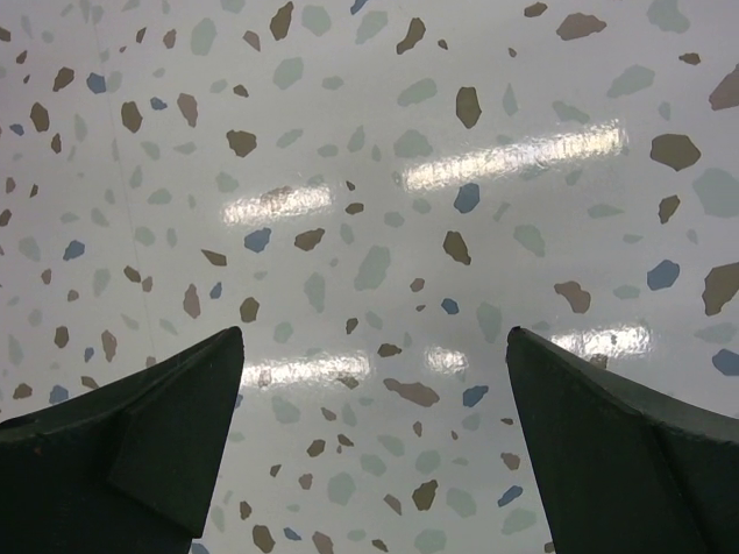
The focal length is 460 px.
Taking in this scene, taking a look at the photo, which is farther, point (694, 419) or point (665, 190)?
point (665, 190)

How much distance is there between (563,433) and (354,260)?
0.165m

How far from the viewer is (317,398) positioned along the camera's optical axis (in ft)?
0.871

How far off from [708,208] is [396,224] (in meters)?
0.147

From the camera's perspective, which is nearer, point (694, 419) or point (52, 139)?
point (694, 419)

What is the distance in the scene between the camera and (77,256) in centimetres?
30.2

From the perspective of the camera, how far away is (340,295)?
0.256m

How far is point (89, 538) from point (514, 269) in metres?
0.203

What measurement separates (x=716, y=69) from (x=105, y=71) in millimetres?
330

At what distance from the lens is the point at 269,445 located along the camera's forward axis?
0.277m

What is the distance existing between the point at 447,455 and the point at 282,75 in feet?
0.750

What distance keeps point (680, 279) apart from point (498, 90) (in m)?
0.126

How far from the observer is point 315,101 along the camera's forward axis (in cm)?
25.1

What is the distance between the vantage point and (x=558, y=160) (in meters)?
0.221

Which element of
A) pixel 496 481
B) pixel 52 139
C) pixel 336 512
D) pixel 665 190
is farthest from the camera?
pixel 52 139

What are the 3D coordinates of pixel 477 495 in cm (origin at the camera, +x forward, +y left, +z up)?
(24.5, -5.9, -11.9)

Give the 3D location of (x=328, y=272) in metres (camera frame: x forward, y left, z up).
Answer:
(0.257, 0.023, 0.002)

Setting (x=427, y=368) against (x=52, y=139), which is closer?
(x=427, y=368)

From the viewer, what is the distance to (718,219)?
8.06 inches

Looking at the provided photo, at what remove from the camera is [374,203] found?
0.247 metres

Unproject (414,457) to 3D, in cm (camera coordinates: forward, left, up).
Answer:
(25.3, -2.5, -10.1)

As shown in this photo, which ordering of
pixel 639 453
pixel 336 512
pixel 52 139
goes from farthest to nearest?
1. pixel 52 139
2. pixel 336 512
3. pixel 639 453

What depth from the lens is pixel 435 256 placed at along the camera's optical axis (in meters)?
0.241
